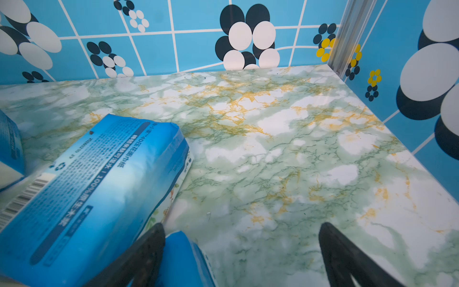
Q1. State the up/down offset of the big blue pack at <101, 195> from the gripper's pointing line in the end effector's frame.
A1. In the wrist camera image, the vertical offset of the big blue pack at <101, 195> from the gripper's pointing line is 0.3 centimetres up.

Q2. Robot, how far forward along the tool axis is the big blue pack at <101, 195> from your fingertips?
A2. Projected onto the approach axis, the distance from the fingertips to the big blue pack at <101, 195> comes to 2.3 centimetres.

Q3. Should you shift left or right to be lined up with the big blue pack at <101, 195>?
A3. In the photo, the big blue pack at <101, 195> is found to the left of the gripper.

